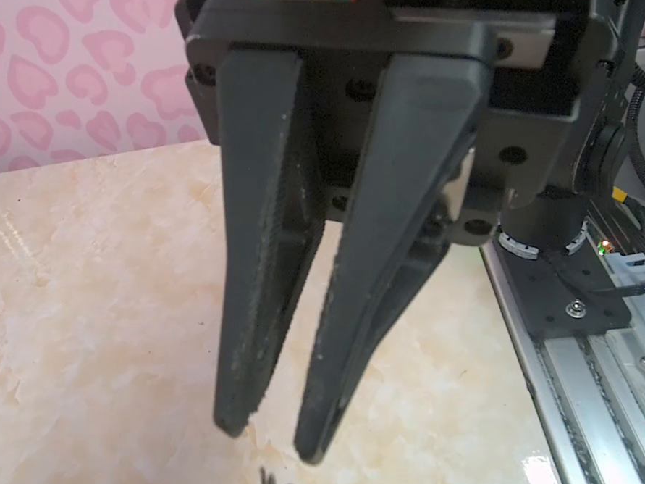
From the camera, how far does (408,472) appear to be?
33.2cm

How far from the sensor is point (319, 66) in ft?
0.378

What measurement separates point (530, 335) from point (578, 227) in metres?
0.092

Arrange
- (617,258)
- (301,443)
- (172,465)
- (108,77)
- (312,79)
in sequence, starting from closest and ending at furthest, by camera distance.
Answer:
1. (301,443)
2. (312,79)
3. (172,465)
4. (617,258)
5. (108,77)

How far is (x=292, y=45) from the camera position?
11.3cm

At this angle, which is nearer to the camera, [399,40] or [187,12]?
[399,40]

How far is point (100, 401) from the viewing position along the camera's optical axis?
0.395 metres

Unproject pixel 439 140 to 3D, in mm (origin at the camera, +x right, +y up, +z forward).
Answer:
(22, 19, 101)

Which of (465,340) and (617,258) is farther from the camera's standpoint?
(617,258)

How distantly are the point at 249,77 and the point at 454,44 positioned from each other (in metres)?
0.044

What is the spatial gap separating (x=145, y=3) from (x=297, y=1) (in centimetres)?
60.2

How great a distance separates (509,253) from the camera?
442mm

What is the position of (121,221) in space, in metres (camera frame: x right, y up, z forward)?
(-0.249, 0.024, 0.572)

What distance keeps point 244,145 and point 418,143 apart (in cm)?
3.7

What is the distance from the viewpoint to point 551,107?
12.5 centimetres

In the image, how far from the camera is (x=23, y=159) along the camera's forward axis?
2.458 feet

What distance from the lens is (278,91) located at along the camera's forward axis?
0.110 meters

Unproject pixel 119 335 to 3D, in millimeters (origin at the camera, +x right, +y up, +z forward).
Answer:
(-196, -84, 444)

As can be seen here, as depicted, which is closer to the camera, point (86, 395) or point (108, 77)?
point (86, 395)

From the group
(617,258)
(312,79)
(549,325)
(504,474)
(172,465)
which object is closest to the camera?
(312,79)

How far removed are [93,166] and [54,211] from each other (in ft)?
0.306

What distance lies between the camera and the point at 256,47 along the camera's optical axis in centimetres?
11.6

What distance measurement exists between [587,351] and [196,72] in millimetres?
365
